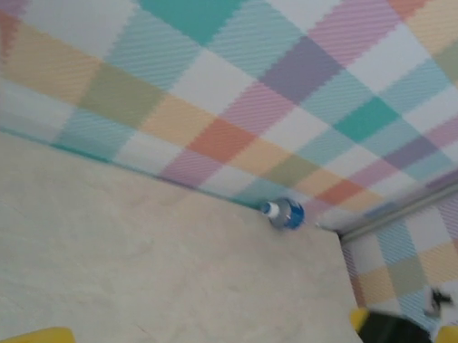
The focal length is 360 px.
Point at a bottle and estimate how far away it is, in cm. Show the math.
Pixel: (286, 214)
Edge pixels: (282, 198), (282, 229)
Span in the image = 229 - 198 = 31 px
True span: about 6.7 cm
Depth = focal length * true span / span in the image = 360 * 6.7 / 31 = 77.8 cm
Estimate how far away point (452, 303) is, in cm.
47.8
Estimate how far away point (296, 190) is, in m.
0.78
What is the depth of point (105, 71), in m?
0.44
